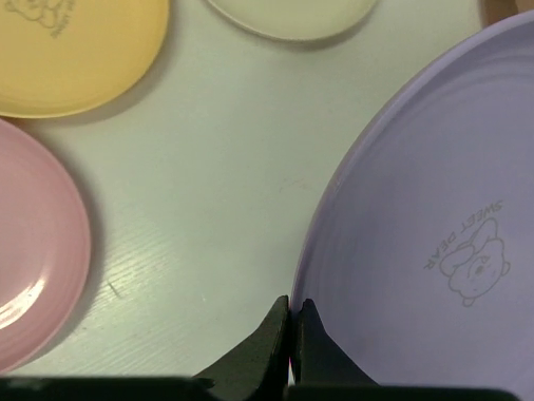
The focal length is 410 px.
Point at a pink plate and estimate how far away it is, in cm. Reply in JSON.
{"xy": [34, 243], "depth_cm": 31.5}
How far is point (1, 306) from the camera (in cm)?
30.8
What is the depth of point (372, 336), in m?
0.18
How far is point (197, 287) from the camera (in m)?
0.35
